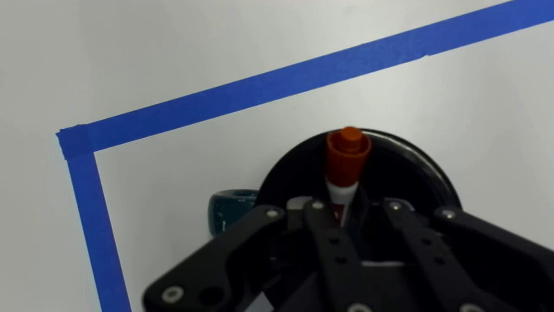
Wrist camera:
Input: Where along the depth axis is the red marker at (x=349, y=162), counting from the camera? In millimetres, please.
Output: Around 137 mm.
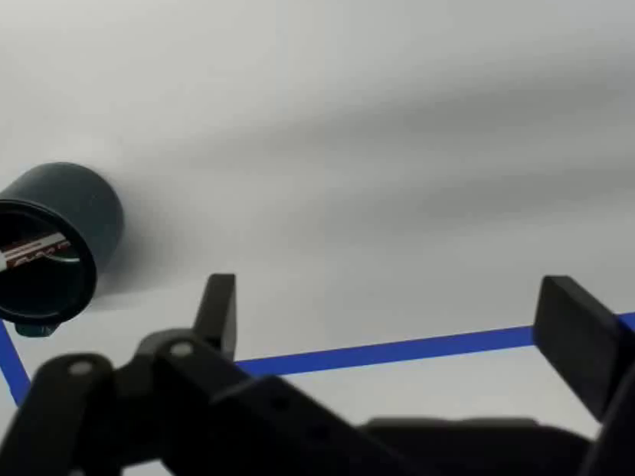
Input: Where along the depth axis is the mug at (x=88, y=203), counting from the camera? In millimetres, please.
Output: Around 412 mm.
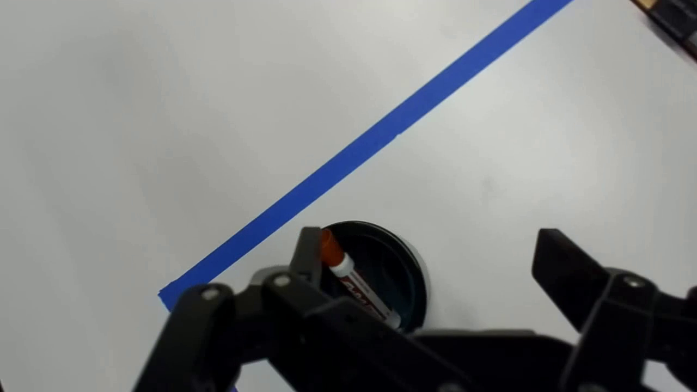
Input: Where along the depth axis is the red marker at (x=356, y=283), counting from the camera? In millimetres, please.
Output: Around 294 mm.
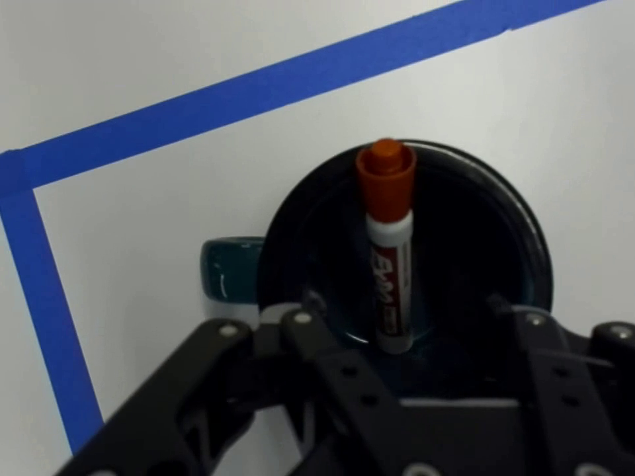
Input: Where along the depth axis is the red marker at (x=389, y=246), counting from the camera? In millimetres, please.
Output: Around 176 mm.
